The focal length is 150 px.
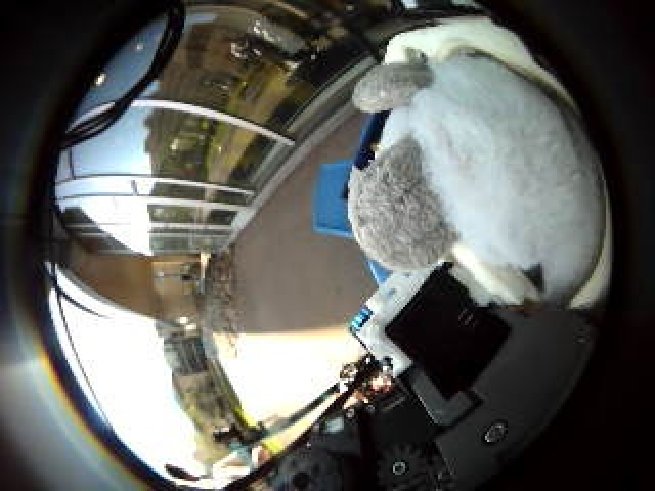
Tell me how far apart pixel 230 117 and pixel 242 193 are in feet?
4.247

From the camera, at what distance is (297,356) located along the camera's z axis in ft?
6.282

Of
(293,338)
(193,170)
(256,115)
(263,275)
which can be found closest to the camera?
(256,115)

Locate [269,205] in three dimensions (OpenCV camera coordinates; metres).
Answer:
(-0.933, -0.575, 2.401)

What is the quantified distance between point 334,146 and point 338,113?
35.0 centimetres

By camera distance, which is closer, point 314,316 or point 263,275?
point 314,316

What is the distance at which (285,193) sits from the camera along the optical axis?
209.7 centimetres

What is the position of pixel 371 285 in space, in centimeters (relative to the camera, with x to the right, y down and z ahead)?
(37.7, 37.6, 127.0)

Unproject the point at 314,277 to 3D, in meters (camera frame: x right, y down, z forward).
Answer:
(-0.142, 0.402, 1.707)

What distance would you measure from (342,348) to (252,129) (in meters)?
2.476

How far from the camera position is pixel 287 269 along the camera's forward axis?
203.6 cm

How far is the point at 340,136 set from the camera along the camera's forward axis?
56.96 inches

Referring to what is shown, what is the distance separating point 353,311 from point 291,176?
1817 millimetres

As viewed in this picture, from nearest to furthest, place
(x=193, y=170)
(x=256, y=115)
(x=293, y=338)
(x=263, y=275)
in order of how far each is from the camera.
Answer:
(x=256, y=115)
(x=193, y=170)
(x=293, y=338)
(x=263, y=275)

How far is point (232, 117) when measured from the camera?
1061 mm

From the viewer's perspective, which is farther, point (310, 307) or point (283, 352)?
point (283, 352)

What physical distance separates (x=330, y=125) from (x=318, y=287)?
1.759 metres

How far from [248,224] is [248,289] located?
1.369 m

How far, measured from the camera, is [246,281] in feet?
9.971

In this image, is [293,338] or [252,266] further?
[252,266]

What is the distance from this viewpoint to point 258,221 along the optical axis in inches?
103.54

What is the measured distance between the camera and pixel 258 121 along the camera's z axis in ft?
4.109

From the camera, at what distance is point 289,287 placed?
201.3cm
